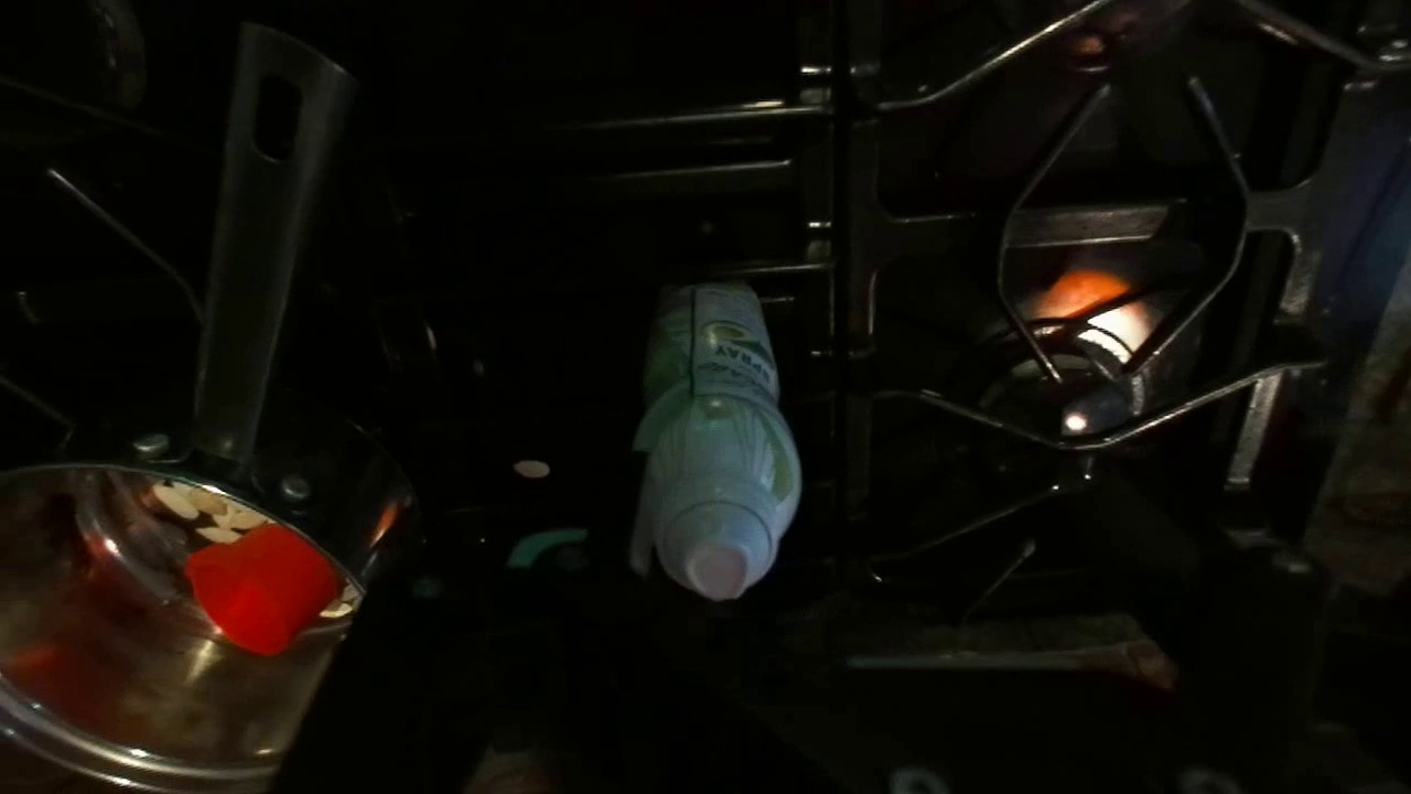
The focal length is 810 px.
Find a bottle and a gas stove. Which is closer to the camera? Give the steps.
Bottle: pixel (722, 481), depth: about 20.9 cm
Gas stove: pixel (1051, 205), depth: about 35.9 cm
Compare the depths: 20.9 < 35.9
Closer: bottle
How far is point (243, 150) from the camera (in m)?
0.23
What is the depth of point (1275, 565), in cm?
11.7
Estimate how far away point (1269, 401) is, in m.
0.42
